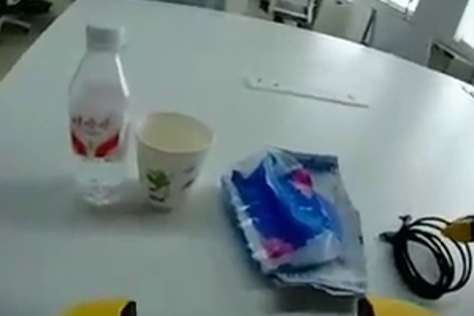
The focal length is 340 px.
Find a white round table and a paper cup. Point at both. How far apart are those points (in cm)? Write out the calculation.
White round table: pixel (254, 300), depth ≈ 27.6 cm
Paper cup: pixel (172, 159), depth ≈ 28.7 cm
Offset across the image ≈ 14.4 cm
Depth offset = 28.7 - 27.6 = 1.1 cm
Total distance = √(offset across the image² + depth offset²) = √(14.4² + 1.1²) = 14.4 cm
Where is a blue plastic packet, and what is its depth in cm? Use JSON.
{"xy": [294, 218], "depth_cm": 31.8}
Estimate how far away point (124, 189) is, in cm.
33.8
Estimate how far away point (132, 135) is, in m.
0.416
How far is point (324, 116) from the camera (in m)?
0.617
